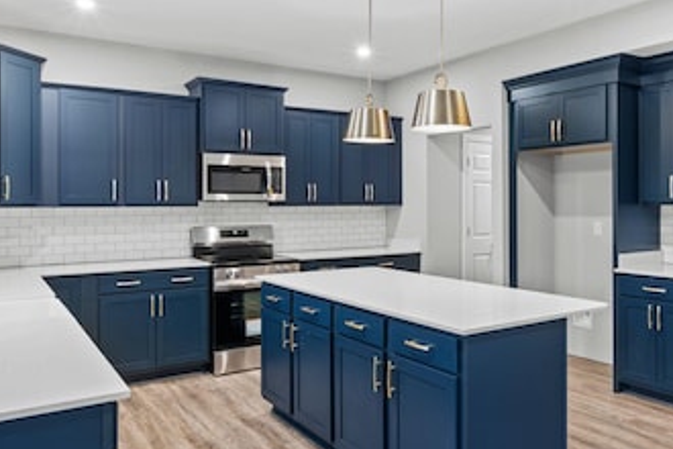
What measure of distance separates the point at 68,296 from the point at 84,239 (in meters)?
0.75

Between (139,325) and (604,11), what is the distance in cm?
418

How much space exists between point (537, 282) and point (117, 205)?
3621 mm

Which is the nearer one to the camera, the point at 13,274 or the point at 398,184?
the point at 13,274

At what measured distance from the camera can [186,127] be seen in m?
5.59

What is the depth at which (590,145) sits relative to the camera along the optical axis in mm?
4676

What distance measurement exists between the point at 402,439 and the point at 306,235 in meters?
3.82

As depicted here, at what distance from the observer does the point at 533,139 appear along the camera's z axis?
505 centimetres

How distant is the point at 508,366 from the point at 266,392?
6.86 feet

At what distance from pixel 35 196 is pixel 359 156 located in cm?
297

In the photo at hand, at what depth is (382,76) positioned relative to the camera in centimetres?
675

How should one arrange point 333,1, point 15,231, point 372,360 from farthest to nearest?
1. point 15,231
2. point 333,1
3. point 372,360

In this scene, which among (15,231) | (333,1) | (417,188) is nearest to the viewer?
(333,1)

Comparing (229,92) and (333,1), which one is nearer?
(333,1)

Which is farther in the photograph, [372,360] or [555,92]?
[555,92]

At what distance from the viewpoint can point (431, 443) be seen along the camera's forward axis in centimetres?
265

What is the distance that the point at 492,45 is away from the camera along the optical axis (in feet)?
17.8

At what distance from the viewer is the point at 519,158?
530 cm

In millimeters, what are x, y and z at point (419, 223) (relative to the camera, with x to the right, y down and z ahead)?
(874, -18, 6560)

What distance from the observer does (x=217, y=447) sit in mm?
3731

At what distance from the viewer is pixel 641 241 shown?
15.0 feet

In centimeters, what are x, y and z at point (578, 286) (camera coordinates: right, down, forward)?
(213, 54, 541)

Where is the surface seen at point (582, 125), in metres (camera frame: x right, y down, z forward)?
(1.86, -0.75, 4.62)
